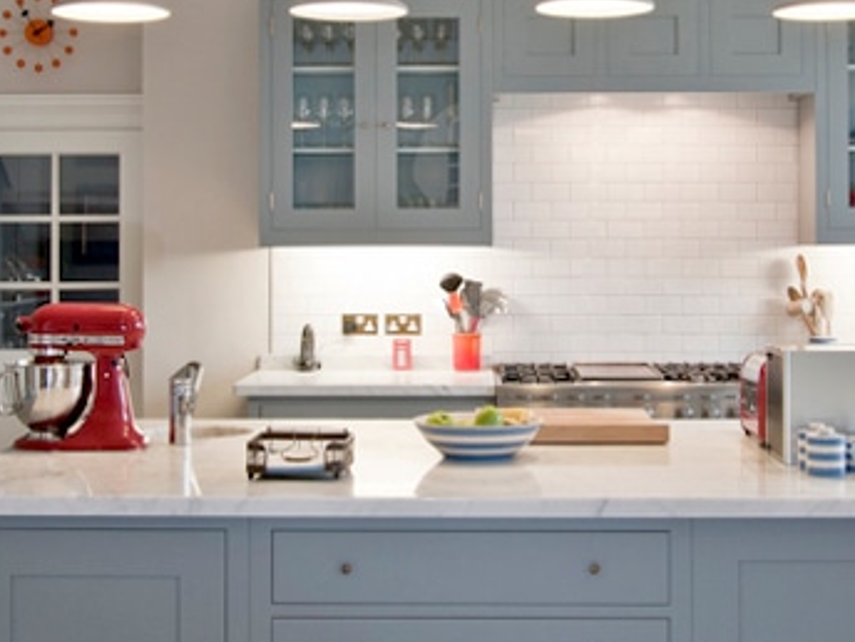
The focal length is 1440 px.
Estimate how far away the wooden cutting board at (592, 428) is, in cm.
357.0
